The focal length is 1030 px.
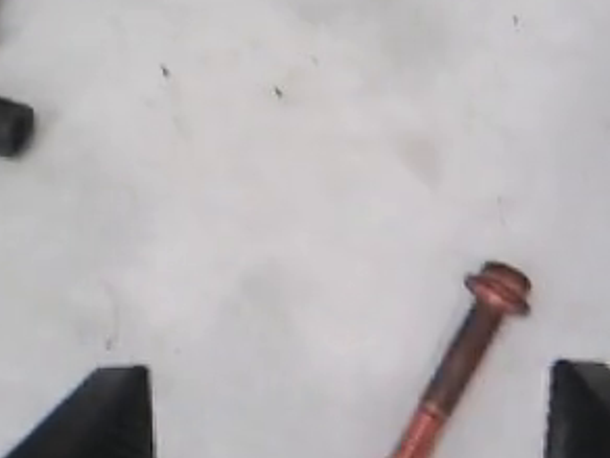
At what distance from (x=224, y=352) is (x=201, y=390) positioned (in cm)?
1.2

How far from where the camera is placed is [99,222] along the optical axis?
1.017ft

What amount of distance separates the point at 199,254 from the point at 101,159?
44 mm

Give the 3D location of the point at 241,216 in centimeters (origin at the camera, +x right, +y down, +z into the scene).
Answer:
(-1.9, -0.4, 30.9)

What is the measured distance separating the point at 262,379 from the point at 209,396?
1.5 centimetres

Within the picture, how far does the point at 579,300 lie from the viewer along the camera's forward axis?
0.30m

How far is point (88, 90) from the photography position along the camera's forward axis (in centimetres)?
32.7

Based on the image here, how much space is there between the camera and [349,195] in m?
0.31

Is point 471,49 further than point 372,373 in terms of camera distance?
Yes

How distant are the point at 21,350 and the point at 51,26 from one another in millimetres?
108

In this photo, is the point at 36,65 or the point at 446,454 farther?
the point at 36,65

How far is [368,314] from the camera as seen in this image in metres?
0.30

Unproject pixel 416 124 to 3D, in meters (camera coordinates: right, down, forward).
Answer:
(0.035, -0.033, 0.319)

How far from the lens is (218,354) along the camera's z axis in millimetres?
293

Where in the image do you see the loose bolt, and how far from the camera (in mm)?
(452, 381), 282 mm

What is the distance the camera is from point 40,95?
327 millimetres

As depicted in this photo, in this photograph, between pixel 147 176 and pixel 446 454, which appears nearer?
pixel 446 454

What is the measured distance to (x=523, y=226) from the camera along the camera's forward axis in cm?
30.5
